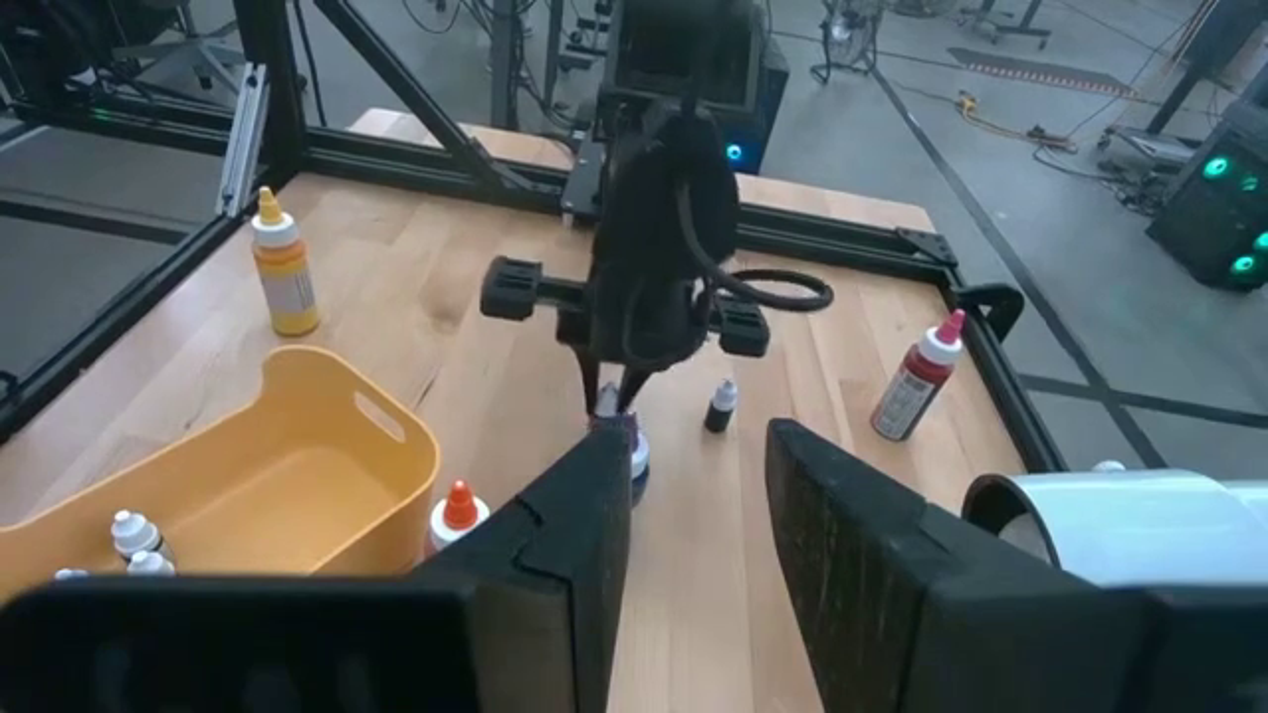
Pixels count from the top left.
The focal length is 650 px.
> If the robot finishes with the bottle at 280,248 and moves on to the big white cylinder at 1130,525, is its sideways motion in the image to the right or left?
right
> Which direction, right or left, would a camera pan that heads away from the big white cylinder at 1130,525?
left
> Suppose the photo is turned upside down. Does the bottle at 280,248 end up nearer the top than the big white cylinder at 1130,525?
no
